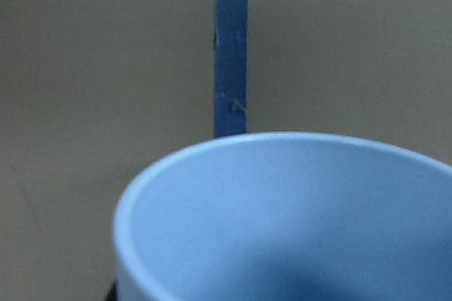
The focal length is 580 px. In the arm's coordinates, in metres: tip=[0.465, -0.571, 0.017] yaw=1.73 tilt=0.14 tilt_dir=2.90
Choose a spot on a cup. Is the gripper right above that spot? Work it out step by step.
Cup: pixel (278, 250)
Going straight down, the gripper lands at: (296, 283)
Error right in the image ≈ -0.006 m
Error up in the image ≈ 0.013 m
Image right, in the arm's axes = (cos(yaw), sin(yaw)) = (cos(1.73), sin(1.73)) = (-0.159, 0.987)
Image up, in the arm's axes = (-sin(yaw), cos(yaw)) = (-0.987, -0.159)
Move = error right × image right + error up × image up = -0.006 × (-0.159, 0.987) + 0.013 × (-0.987, -0.159) = (-0.012, -0.008) m
Target = tip + move = (0.465, -0.571) + (-0.012, -0.008) = (0.453, -0.579) m
Distance to move = √((-0.012)² + (-0.008)²) = 0.014 m
Lined up (within 0.02 m)? 0.014 < 0.02, so yes
